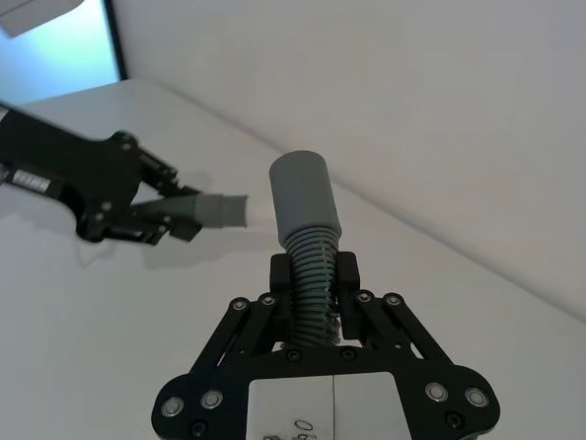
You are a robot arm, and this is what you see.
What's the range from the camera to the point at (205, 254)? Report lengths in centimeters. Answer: 45.1 centimeters
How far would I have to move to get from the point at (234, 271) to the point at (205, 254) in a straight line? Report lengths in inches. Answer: 1.7 inches
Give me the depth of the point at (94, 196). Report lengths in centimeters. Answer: 24.3 centimeters
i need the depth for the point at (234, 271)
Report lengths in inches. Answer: 17.1 inches
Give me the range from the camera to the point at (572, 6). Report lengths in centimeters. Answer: 27.7 centimeters
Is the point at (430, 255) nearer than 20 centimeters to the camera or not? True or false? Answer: false
